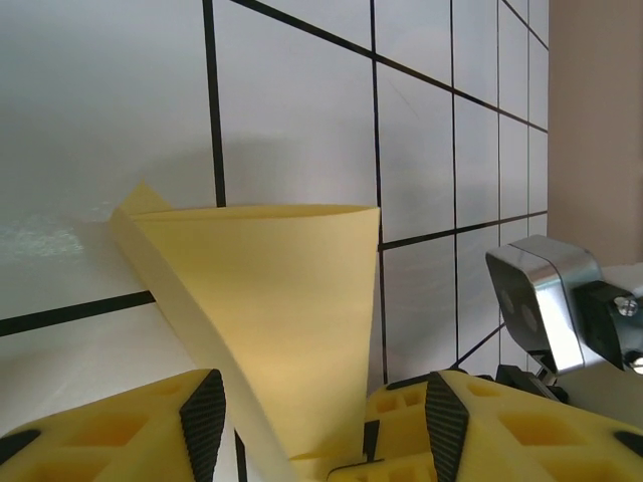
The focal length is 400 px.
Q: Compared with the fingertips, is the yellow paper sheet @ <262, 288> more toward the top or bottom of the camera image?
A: top
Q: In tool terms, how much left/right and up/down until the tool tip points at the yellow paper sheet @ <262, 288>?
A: left: 1.8 centimetres, up: 0.8 centimetres
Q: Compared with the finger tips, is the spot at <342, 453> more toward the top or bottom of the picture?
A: bottom
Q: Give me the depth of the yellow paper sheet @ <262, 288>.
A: 11.8 centimetres
